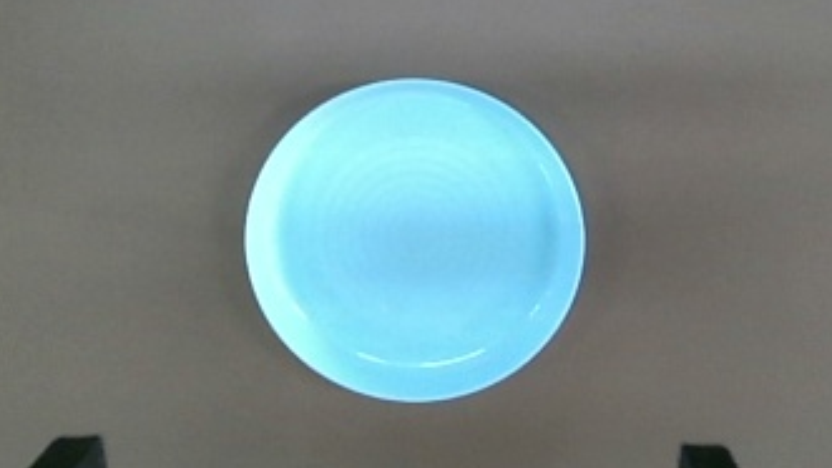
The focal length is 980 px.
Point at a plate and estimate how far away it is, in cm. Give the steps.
Position in the image: (413, 237)
Endpoints: (298, 123), (531, 356)
Span in the image = √((531 − 298)² + (356 − 123)²) = 330 px
Actual span ≈ 18.4 cm
Distance from the camera = focal length × actual span / span in the image = 980 × 18.4 / 330 = 54.6 cm
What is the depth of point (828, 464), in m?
0.580
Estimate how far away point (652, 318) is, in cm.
56.2
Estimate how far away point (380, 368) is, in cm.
56.0
